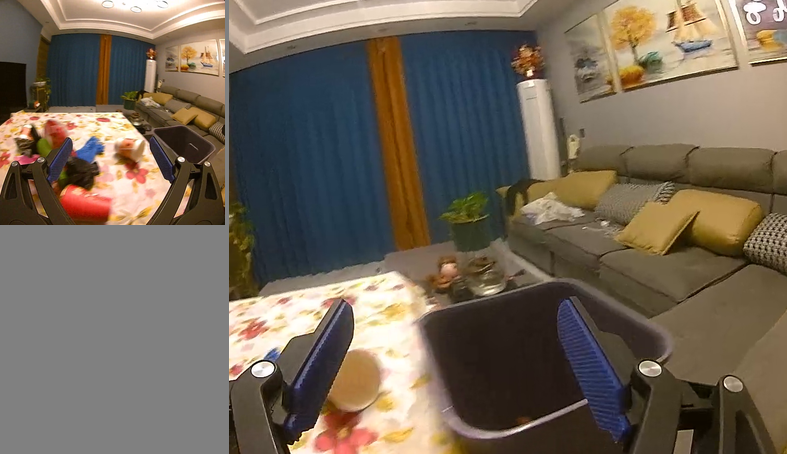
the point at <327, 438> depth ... 0.23 m
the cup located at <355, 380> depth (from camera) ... 0.29 m
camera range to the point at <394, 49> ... 2.98 m
